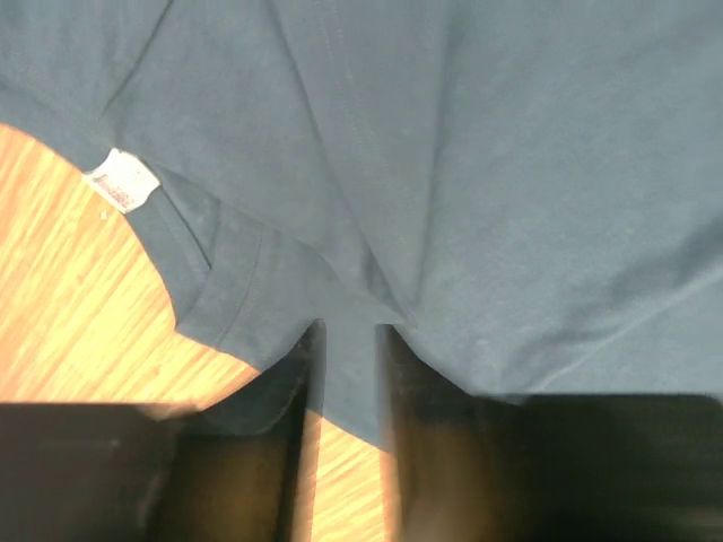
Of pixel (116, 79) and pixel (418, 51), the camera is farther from pixel (116, 79).
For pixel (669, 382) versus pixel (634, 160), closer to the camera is pixel (634, 160).
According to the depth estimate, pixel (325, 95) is 191 mm from the camera.
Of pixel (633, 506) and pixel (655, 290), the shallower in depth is pixel (633, 506).
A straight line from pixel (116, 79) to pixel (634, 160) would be 231 mm long.
